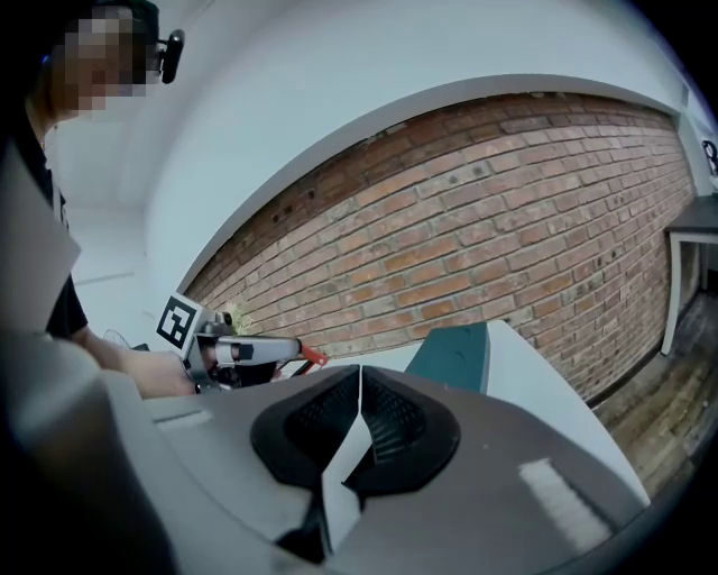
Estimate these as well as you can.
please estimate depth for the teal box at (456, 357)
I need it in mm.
290mm
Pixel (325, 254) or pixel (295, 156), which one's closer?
pixel (295, 156)
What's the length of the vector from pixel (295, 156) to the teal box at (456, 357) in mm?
658mm
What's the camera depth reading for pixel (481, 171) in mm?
390mm
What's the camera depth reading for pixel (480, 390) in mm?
191mm
